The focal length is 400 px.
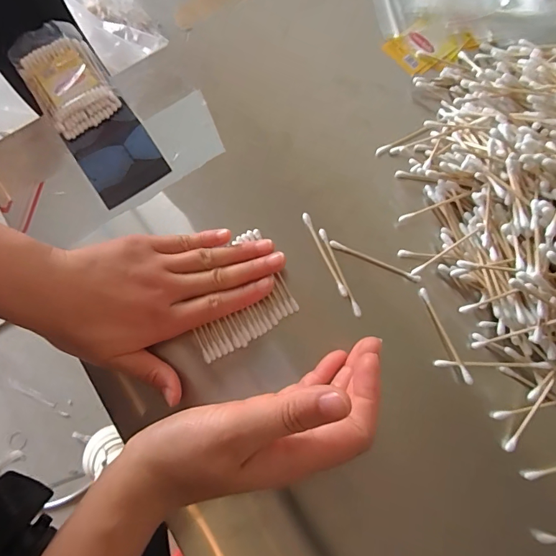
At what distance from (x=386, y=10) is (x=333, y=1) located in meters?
0.048

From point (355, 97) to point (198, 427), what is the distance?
288mm

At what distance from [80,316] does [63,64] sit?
0.783 ft

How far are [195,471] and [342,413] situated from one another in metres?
0.073

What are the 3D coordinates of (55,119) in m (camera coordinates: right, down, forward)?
(-0.190, -0.136, 0.345)

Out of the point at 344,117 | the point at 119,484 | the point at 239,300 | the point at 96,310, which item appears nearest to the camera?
the point at 119,484

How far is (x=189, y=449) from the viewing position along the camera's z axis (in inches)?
7.32

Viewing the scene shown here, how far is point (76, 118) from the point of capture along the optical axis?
34.6 cm

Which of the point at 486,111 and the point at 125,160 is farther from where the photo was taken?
the point at 125,160

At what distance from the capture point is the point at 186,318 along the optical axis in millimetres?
281

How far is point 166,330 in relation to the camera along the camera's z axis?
278 millimetres

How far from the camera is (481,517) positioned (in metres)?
0.538

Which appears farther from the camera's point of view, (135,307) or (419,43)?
(419,43)

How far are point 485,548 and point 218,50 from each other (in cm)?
65.7

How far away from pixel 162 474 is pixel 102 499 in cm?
3.4

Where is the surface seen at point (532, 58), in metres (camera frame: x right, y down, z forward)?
(0.200, -0.172, 0.317)

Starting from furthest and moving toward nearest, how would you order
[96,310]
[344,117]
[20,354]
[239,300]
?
[20,354] > [344,117] > [239,300] > [96,310]

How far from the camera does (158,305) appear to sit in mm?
277

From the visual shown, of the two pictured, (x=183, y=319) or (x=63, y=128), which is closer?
(x=183, y=319)

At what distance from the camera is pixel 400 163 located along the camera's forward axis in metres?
0.330

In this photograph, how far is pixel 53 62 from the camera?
354 mm

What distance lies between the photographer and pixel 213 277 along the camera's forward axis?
290 mm

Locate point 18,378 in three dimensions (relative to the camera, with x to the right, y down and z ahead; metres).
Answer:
(-0.497, 0.192, 0.773)
